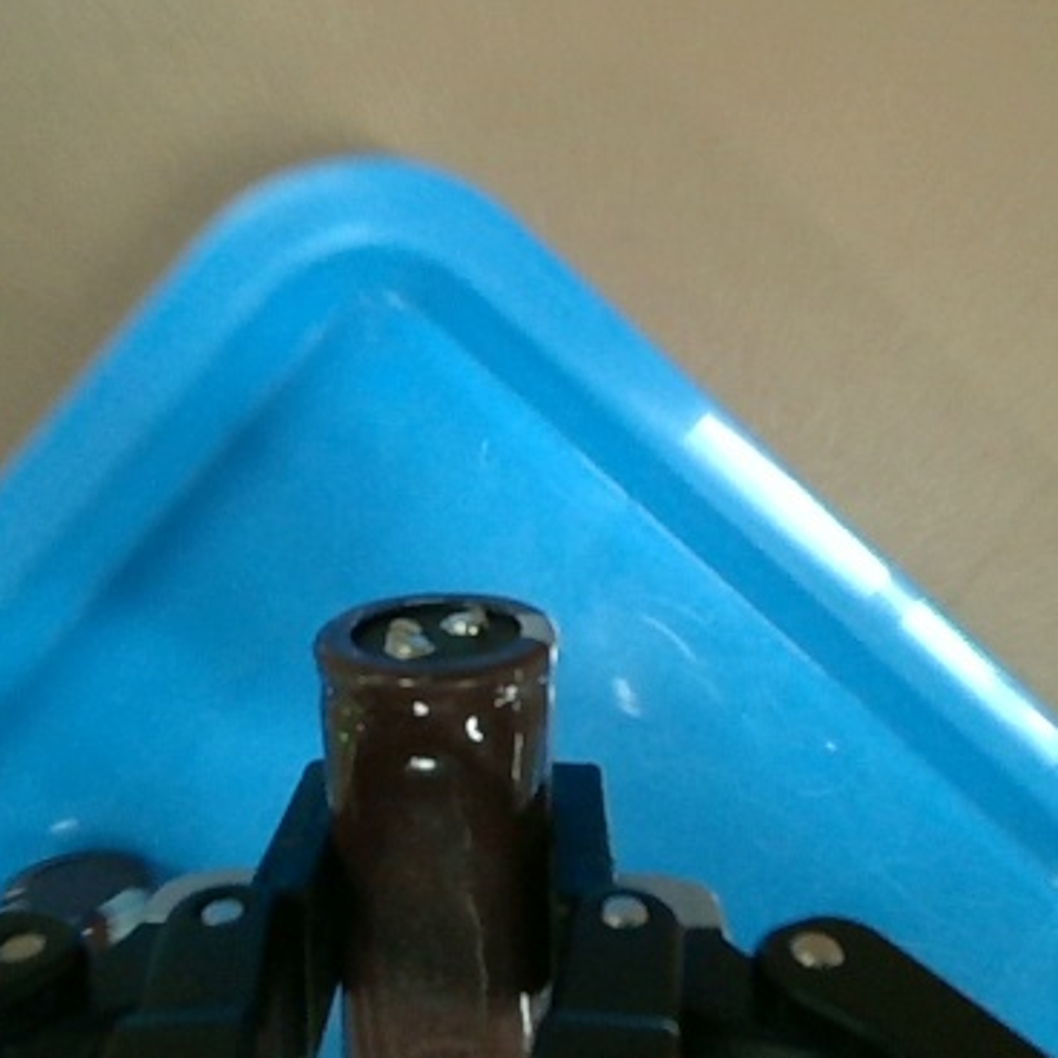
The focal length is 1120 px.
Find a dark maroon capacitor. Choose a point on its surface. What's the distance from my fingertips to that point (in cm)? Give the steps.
Where the fingertips would meet: pixel (451, 867), depth ≈ 16.4 cm
Dark maroon capacitor: pixel (432, 679), depth ≈ 12.6 cm
Ahead = object depth − fingertip depth = 12.6 − 16.4 = -3.8 cm
Right of the fingertips ≈ 0.0 cm
Down from the fingertips ≈ -3.6 cm
Total distance = √(ahead² + right² + down²) = √((-3.8)² + 0.0² + (-3.6)²) = 5.2 cm
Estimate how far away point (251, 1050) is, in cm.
9.0
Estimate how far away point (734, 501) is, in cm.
20.3
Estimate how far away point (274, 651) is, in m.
0.23
